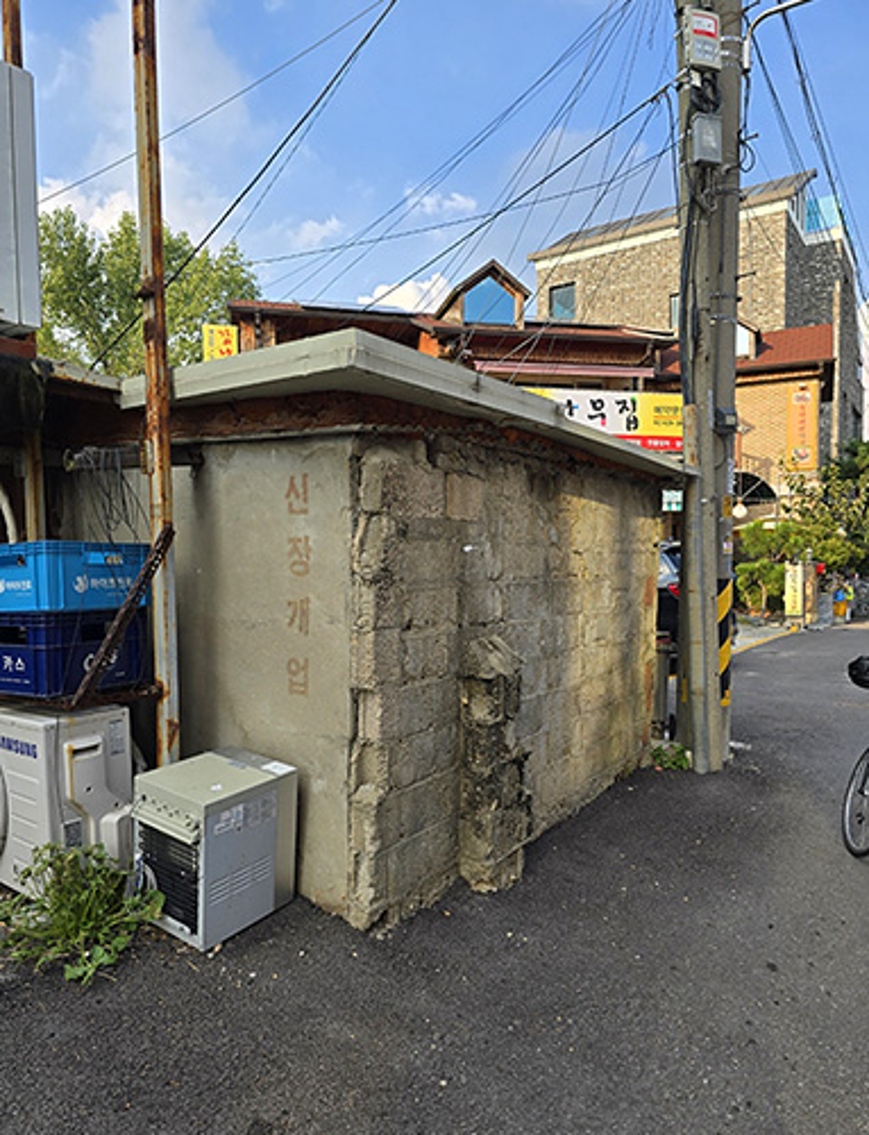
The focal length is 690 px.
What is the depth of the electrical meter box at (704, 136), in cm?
525.0
